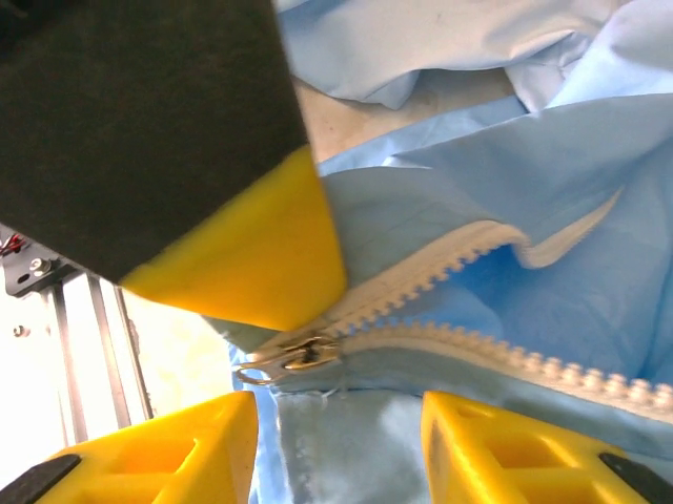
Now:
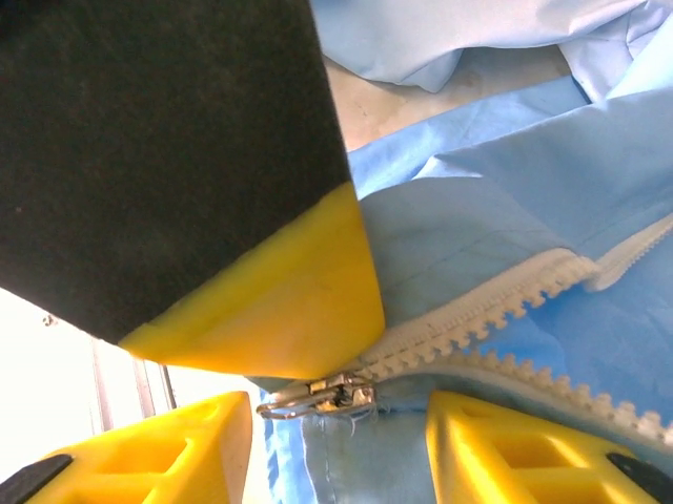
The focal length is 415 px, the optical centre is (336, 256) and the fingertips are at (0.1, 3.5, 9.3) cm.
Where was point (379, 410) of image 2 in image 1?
[349, 388]
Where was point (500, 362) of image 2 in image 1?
[451, 333]
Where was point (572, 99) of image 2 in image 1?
[516, 116]
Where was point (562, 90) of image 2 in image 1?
[507, 108]
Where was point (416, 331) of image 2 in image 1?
[373, 289]
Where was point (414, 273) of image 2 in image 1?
[370, 239]
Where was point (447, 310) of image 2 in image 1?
[398, 268]
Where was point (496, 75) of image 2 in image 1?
[450, 94]
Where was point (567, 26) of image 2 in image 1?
[508, 52]
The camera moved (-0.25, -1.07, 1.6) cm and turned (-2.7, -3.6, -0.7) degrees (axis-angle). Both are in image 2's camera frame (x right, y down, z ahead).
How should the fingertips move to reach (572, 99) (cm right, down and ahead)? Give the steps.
Match in image 1: (516, 116)
Lens distortion: small
Corrected for the turn = (516, 116) rotated by (2.7, 3.6, 0.7) degrees = (553, 92)
Parallax in x = 553 - 572 = -19 px
Pixels from centre = 553 - 336 = 217 px
Depth = (focal length * move right - pixels from centre * move ahead) / parallax = (415 * (-0.25) - 217 * 1.6) / (-19) = (-103.75 - 347.2) / (-19) = -450.95 / (-19) = 23.7 cm
Right of the camera ≈ 13.6 cm
Down from the camera ≈ -9.1 cm
Offset = (right, down, depth) - fingertips = (13.6, -9.1, 23.7) - (0.1, 3.5, 9.3) = (13.5, -12.6, 14.4) cm
If I closed now, would that point be between the fingertips? no
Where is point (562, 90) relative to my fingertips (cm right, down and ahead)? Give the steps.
Match in image 1: (507, 108)
Lens distortion: small
Corrected for the turn = (507, 108) rotated by (2.7, 3.6, 0.7) degrees = (544, 83)
Parallax in x = 544 - 562 = -18 px
Pixels from centre = 544 - 336 = 208 px
Depth = (focal length * move right - pixels from centre * move ahead) / parallax = (415 * (-0.25) - 208 * 1.6) / (-18) = (-103.75 - 332.8) / (-18) = -436.55 / (-18) = 24.3 cm
Right of the camera ≈ 13.4 cm
Down from the camera ≈ -9.8 cm
Offset = (right, down, depth) - fingertips = (13.4, -9.8, 24.3) - (0.1, 3.5, 9.3) = (13.3, -13.3, 15.0) cm
If I closed now, would that point be between the fingertips? no
